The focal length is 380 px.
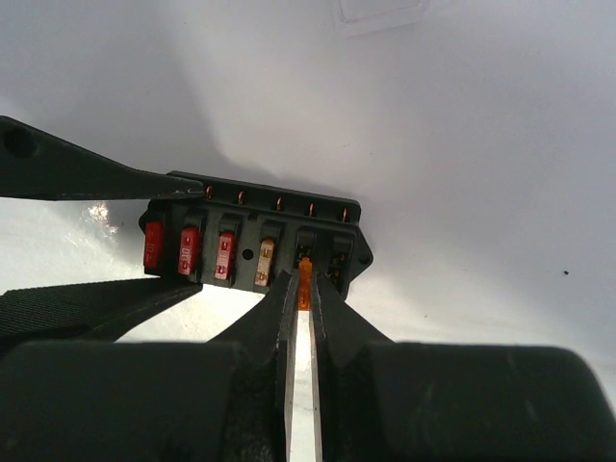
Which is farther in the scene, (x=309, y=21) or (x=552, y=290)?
(x=552, y=290)

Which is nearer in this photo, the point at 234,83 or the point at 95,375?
the point at 95,375

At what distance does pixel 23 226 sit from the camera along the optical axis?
19.6 cm

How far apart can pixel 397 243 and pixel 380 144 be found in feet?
0.161

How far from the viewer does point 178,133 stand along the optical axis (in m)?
0.177

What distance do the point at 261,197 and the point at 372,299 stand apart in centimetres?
7.8

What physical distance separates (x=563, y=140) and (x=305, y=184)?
0.120 m

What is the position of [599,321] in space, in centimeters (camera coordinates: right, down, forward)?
(15.0, 4.6, 19.4)

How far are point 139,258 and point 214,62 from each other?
104 millimetres

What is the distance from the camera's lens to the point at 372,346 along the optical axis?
34 millimetres

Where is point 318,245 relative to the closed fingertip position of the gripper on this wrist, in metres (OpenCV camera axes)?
(0.009, -0.013, 0.008)

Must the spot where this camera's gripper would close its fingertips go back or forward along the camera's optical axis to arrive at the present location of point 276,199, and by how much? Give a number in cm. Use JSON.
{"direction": "forward", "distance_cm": 2.0}

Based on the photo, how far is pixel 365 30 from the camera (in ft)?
0.530

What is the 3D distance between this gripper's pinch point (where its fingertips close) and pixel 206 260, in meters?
0.040

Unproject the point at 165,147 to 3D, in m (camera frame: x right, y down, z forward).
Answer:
(-0.069, -0.041, 0.179)

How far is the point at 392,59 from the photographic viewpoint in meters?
0.164

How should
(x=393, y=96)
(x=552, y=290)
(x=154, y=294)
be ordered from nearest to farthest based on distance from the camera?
(x=154, y=294) → (x=393, y=96) → (x=552, y=290)

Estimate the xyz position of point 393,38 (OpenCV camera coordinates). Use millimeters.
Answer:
(36, -84, 162)

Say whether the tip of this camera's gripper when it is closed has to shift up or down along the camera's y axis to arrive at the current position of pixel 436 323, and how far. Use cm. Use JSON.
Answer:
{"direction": "down", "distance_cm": 2.9}

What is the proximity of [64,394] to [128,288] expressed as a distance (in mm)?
131

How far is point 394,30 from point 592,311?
17.1 cm

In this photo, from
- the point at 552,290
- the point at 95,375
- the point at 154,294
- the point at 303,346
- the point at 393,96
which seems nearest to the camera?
the point at 95,375

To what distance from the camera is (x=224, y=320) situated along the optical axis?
0.202 m

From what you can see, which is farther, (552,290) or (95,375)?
(552,290)

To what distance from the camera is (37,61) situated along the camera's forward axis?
17.2 cm

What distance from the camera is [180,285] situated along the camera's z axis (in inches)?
6.19

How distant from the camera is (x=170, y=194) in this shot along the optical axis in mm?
145
